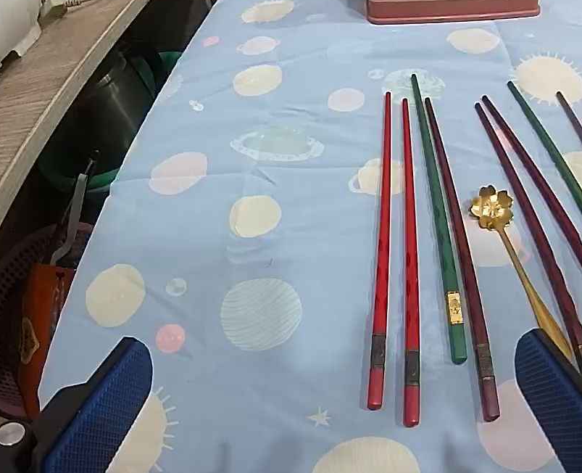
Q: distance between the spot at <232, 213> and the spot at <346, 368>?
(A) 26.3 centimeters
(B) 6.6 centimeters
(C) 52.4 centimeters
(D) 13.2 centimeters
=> D
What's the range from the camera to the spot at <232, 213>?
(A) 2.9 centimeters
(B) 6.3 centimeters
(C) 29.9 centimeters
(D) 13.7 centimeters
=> C
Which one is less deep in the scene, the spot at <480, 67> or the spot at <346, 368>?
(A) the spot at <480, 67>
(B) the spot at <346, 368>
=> B
